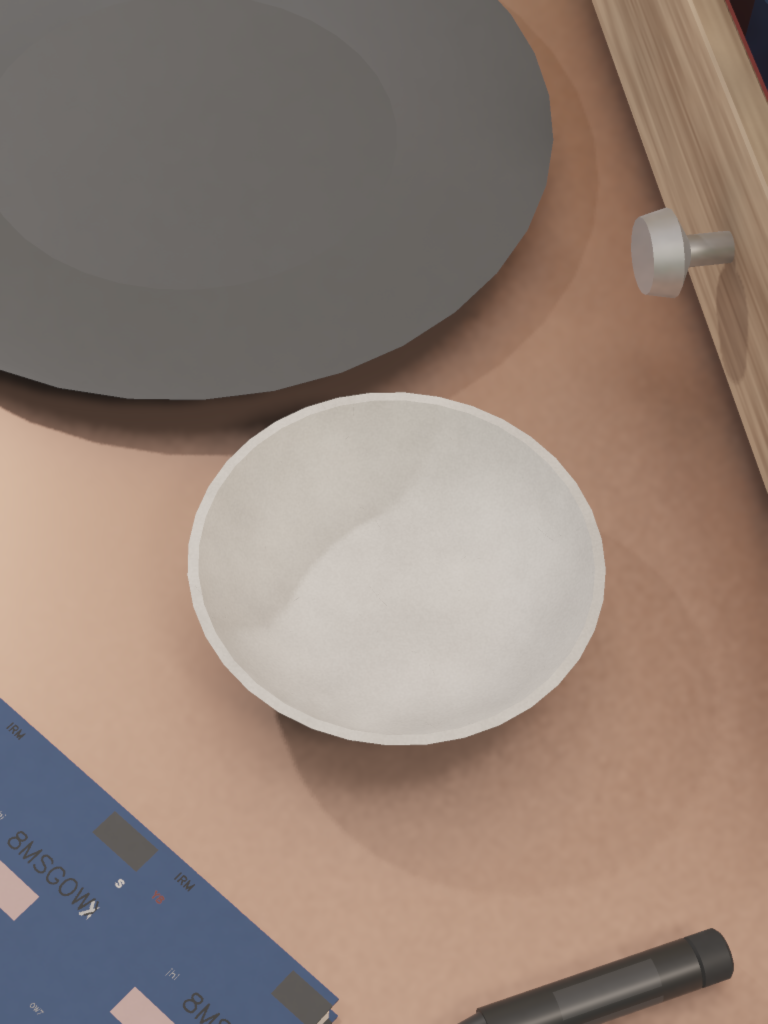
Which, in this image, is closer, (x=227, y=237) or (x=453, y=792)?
(x=453, y=792)

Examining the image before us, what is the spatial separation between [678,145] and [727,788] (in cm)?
21.9

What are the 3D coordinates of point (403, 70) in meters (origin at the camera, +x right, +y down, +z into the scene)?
(0.007, -0.162, 0.641)

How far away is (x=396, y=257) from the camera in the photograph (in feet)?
1.92

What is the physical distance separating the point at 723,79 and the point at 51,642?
26.4cm

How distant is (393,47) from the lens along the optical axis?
0.65 metres

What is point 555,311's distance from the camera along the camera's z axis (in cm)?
58.8

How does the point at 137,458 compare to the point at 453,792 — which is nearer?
the point at 453,792

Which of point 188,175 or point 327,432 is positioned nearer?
point 327,432

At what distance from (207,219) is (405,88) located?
9.5cm

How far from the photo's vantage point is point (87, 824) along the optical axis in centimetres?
46.3

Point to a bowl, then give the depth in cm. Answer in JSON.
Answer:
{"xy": [396, 568], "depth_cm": 52.3}

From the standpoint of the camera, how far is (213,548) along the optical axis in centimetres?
50.4

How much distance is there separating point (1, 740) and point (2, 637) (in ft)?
0.14

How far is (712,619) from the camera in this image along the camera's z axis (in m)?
0.52

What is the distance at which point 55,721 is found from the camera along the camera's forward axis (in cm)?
49.5

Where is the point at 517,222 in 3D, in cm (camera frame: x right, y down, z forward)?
(4.5, -9.8, 59.0)

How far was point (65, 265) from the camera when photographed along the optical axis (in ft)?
1.92
